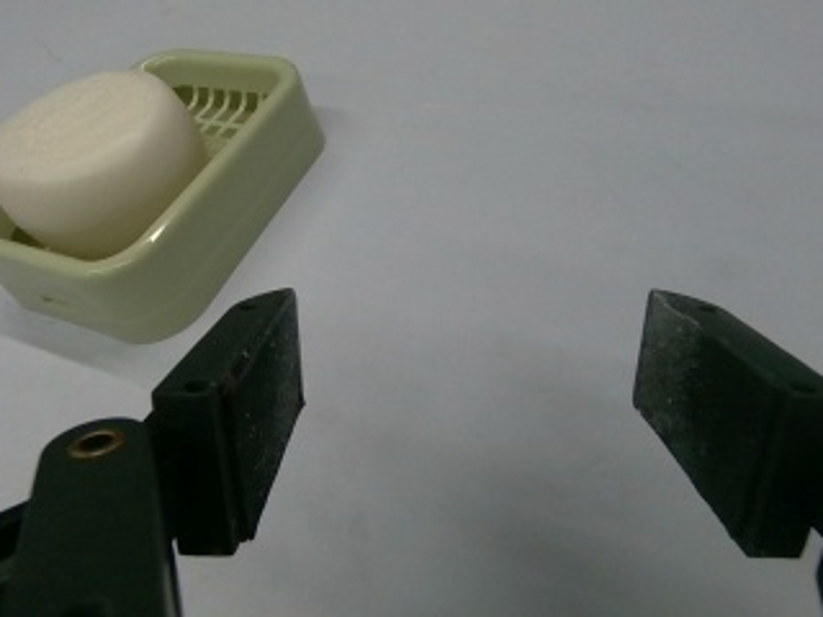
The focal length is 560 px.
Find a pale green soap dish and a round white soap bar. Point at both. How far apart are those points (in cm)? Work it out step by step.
Pale green soap dish: at (135, 294), depth ~ 17.1 cm
Round white soap bar: at (96, 155), depth ~ 16.8 cm
Gap in the image plane ~ 4.3 cm
Depth gap = 17.1 - 16.8 = 0.3 cm
Total distance = sqrt(gap in the image plane**2 + depth gap**2) = sqrt(4.3**2 + 0.3**2) = 4.3 cm
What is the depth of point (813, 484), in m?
0.069
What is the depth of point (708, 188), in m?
0.196
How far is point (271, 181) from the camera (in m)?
0.211
